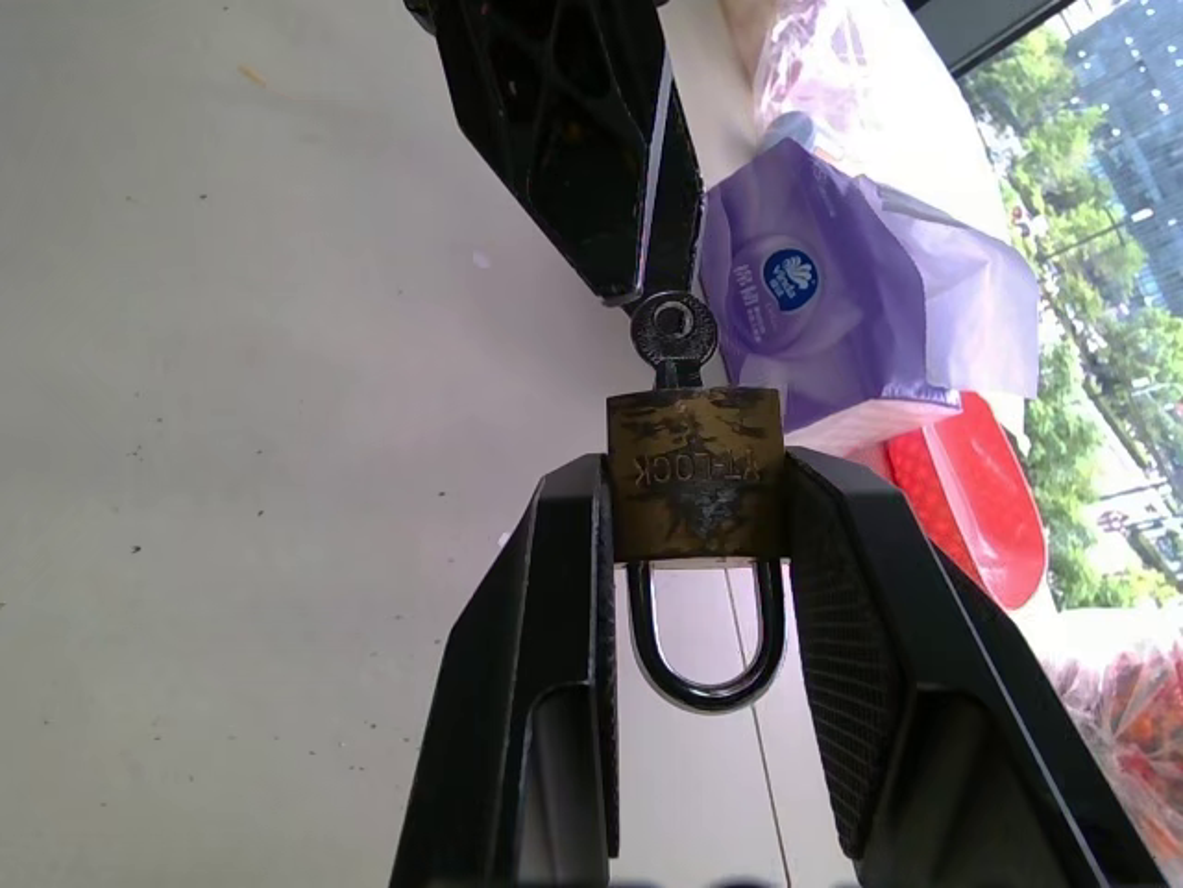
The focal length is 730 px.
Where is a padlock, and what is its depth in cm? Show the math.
Position in the image: (695, 454)
Edge pixels: (610, 475), (780, 475)
Size in pixels = 780 - 610 = 170 px
True size ≈ 2.2 cm
Depth = focal length * true size / size in pixels = 730 * 2.2 / 170 = 9.4 cm
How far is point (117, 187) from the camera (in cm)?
16.3
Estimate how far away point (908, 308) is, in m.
0.271
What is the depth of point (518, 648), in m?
0.064
